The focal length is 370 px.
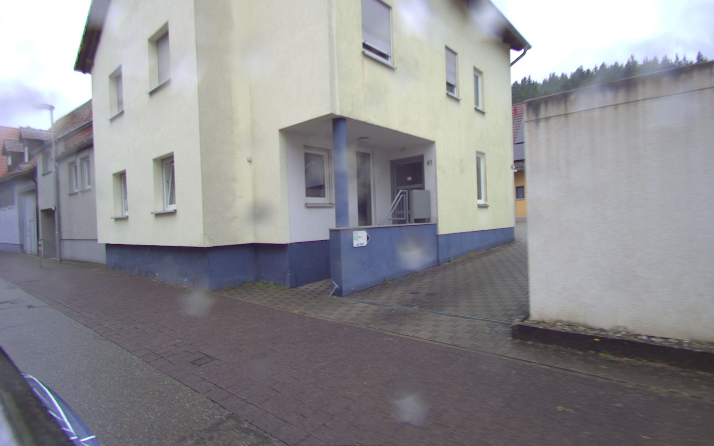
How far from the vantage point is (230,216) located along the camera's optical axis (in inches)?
302

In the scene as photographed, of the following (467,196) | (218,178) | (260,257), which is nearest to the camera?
(218,178)

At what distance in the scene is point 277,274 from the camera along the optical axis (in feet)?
25.4

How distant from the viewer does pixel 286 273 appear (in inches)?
296

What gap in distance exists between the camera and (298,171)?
7.76 m

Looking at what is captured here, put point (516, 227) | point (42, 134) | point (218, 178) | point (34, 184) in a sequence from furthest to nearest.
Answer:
point (42, 134), point (34, 184), point (516, 227), point (218, 178)

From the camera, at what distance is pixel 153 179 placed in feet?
28.9

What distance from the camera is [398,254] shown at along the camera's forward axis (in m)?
7.85

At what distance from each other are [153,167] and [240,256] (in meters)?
3.18

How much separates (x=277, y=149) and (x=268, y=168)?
0.46 m

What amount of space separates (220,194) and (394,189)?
4.69m

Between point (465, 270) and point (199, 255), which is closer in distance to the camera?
point (199, 255)

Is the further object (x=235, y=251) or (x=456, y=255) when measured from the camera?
(x=456, y=255)

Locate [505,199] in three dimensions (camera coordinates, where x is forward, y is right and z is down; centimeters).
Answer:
(1259, 522, -74)

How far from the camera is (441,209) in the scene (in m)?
9.18

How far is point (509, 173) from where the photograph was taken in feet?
42.6

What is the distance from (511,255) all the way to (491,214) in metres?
1.61

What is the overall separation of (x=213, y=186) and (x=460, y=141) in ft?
21.5

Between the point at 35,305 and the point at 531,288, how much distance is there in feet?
30.9

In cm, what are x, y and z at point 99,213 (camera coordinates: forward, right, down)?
(1340, -909, -28)

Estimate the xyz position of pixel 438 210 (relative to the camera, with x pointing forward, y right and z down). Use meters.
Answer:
(9.16, 2.14, -0.27)

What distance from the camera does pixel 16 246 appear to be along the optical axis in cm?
2212
